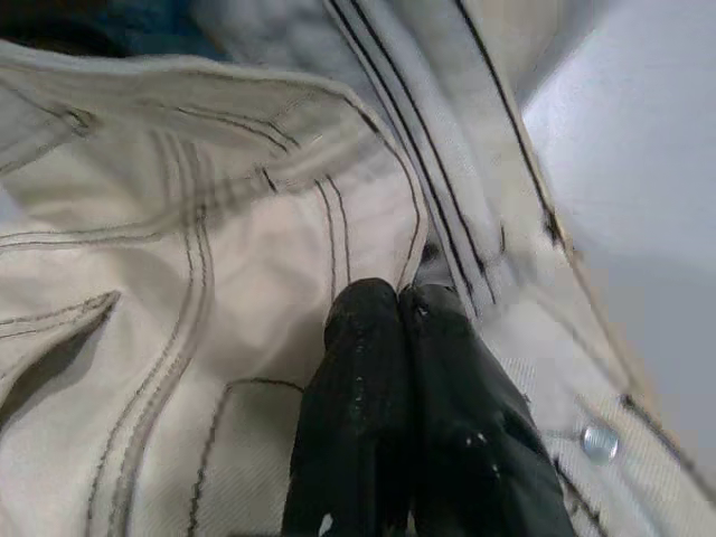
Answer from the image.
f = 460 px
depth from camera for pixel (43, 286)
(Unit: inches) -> About 5.7 inches.
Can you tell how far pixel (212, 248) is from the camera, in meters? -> About 0.128 meters.
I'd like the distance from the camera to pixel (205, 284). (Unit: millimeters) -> About 124 millimeters.
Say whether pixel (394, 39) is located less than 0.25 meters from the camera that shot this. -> Yes.
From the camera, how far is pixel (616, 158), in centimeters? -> About 11.3 centimeters.
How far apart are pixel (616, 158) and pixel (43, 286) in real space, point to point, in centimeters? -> About 17.1 centimeters.
